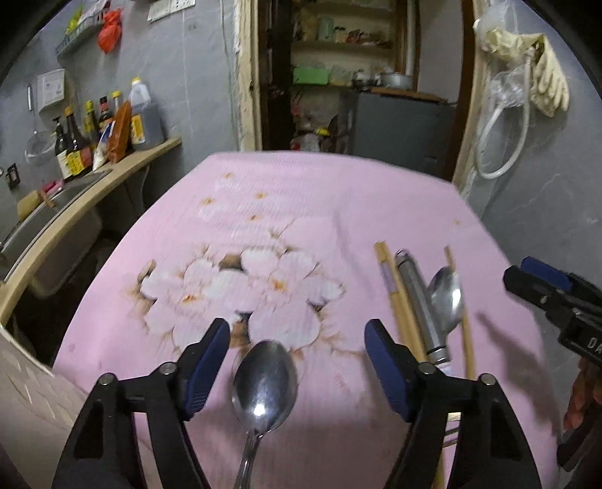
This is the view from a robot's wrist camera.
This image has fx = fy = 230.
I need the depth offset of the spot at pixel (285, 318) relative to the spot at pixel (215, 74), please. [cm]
Approximately -29.8 cm

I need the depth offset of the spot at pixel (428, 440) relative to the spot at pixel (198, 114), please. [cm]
Approximately -50.6 cm

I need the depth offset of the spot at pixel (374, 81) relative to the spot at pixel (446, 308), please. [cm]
Approximately 78.3 cm

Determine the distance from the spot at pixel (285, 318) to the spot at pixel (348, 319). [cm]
Approximately 4.5 cm

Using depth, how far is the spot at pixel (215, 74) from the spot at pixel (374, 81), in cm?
Approximately 92.9 cm

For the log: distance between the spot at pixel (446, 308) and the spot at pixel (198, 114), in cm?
Approximately 74.6 cm

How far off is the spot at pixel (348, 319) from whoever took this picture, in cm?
Approximately 16.1 cm

